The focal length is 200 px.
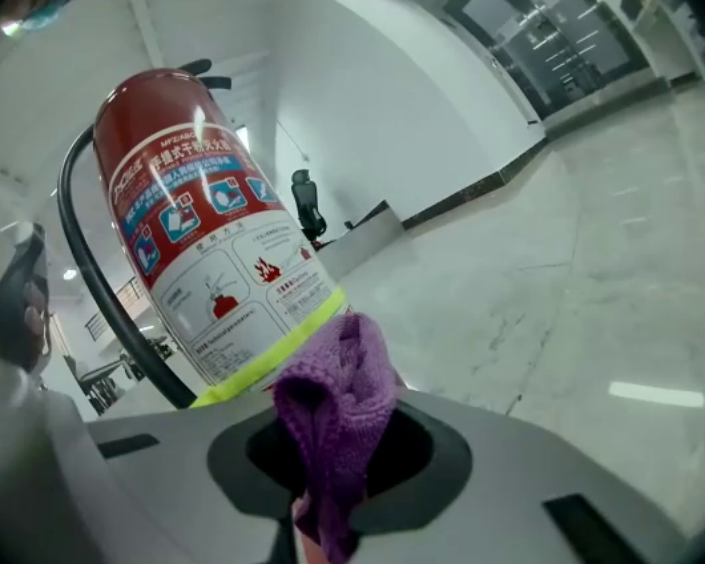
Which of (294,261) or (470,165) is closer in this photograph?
(294,261)

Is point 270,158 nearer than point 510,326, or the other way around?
point 510,326

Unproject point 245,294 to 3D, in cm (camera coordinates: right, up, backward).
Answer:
(-6.9, -0.8, -12.0)

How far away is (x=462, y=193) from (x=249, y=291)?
58.36 inches

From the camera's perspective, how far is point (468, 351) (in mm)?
206

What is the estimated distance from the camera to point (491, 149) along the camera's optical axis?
37.22 inches

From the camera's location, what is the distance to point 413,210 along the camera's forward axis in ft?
5.450

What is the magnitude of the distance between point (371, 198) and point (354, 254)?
742mm

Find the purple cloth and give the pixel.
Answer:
(337,405)

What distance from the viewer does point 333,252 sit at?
162.0 cm

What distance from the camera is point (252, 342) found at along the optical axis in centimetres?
12.1

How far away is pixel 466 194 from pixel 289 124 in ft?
8.132

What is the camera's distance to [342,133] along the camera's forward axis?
169.3 centimetres

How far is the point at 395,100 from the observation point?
109.7 centimetres

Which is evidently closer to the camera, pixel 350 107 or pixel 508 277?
pixel 508 277

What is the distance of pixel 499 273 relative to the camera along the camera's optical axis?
30.1cm

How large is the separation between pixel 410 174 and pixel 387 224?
0.498 metres

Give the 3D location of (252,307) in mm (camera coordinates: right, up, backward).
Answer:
(-65, -17, -122)
